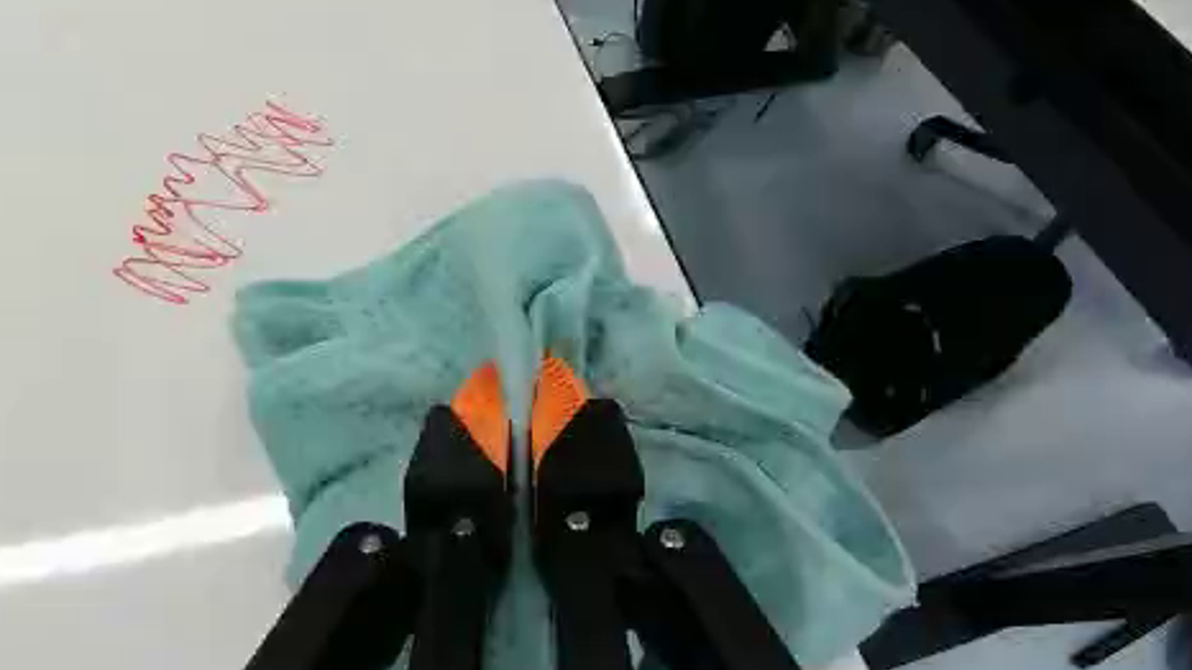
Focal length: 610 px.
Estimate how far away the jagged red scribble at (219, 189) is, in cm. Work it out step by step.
Physical size ≈ 11.5 cm
Edges: (128, 285), (296, 110)
Size in pixels = √((296 - 128)² + (285 - 110)²) = 243 px
Distance = focal length × physical size / size in pixels = 610 × 11.5 / 243 = 28.9 cm
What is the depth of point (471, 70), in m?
0.332
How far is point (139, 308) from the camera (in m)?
0.252
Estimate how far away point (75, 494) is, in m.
0.212
